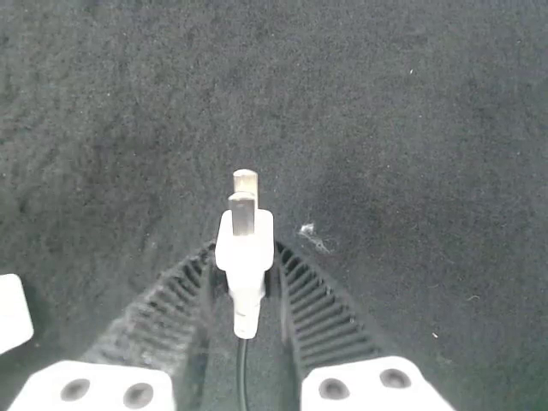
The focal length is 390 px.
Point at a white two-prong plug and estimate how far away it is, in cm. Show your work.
Location: (244, 250)
Edge pixels: (216, 248), (272, 259)
Size in pixels = sqrt((272 - 216)**2 + (259 - 248)**2) = 57 px
Physical size ~ 1.7 cm
Distance = focal length * physical size / size in pixels = 390 * 1.7 / 57 = 11.6 cm
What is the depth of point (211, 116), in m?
0.178
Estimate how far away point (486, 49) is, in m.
0.186
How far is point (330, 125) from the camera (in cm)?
18.0
